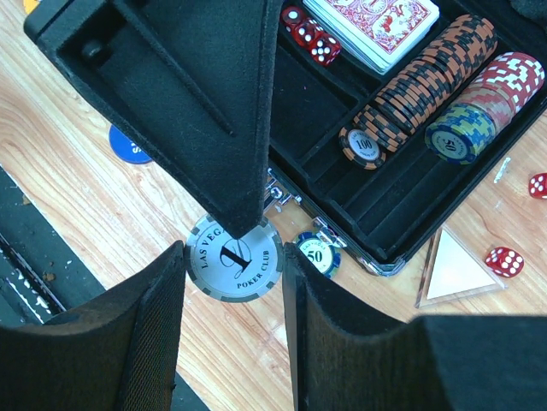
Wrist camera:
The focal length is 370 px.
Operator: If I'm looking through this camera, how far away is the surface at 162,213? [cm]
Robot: 28.2
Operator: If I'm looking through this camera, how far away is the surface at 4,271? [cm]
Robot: 26.4
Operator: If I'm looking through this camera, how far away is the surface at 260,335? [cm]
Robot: 27.2
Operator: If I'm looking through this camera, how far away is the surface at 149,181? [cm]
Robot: 28.5
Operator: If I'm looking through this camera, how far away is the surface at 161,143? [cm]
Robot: 11.1
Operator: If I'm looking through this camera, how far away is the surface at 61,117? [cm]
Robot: 28.9
